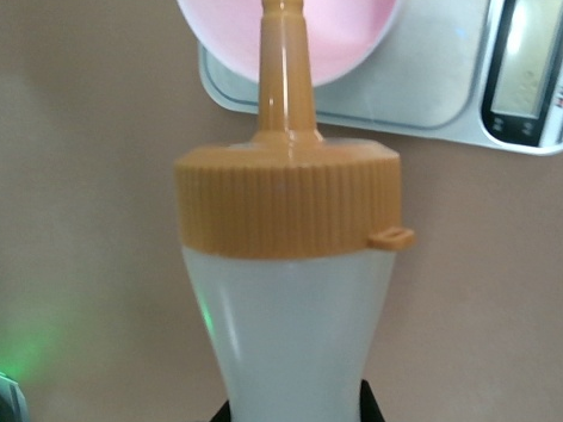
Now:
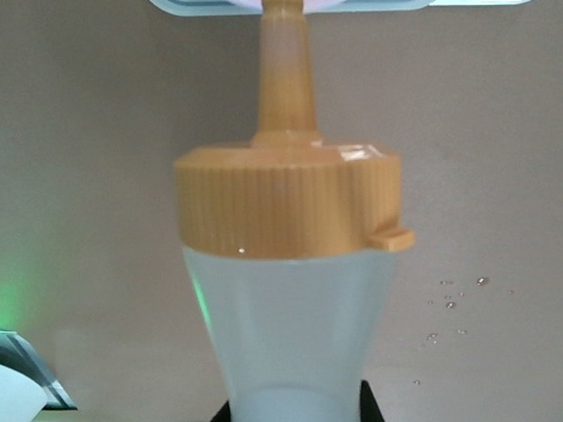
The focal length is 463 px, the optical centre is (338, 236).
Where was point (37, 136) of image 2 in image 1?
[97, 196]
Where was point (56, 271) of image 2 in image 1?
[72, 327]
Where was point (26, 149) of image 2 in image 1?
[85, 206]
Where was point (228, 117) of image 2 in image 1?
hidden
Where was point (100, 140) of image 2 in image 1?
[146, 210]
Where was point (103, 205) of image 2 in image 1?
[131, 272]
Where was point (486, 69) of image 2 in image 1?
[508, 215]
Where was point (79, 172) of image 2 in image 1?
[120, 236]
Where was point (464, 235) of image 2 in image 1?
[475, 392]
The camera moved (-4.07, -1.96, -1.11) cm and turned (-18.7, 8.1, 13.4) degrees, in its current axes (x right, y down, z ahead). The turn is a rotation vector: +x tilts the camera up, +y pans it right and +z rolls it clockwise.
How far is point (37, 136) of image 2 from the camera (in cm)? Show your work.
Match in image 1: (97, 196)
Lens distortion: small
With the camera's turn undone = (97, 196) rotated by (18.7, -8.1, -13.4) degrees = (-37, 101)
Parallax in x = -37 - 37 = -74 px
Pixels from centre = -37 - 338 = -375 px
Depth = (focal length * move right - pixels from centre * move ahead) / parallax = (463 * (-4.07) - (-375) * (-1.11)) / (-74) = (-1884.41 - 416.25) / (-74) = -2300.66 / (-74) = 31.1 cm
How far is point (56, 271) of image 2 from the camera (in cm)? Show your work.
Match in image 1: (72, 327)
Lens distortion: small
With the camera's turn undone = (72, 327) rotated by (18.7, -8.1, -13.4) degrees = (1, 248)
Parallax in x = 1 - 56 = -55 px
Pixels from centre = 1 - 338 = -337 px
Depth = (focal length * move right - pixels from centre * move ahead) / parallax = (463 * (-4.07) - (-337) * (-1.11)) / (-55) = (-1884.41 - 374.07) / (-55) = -2258.48 / (-55) = 41.1 cm
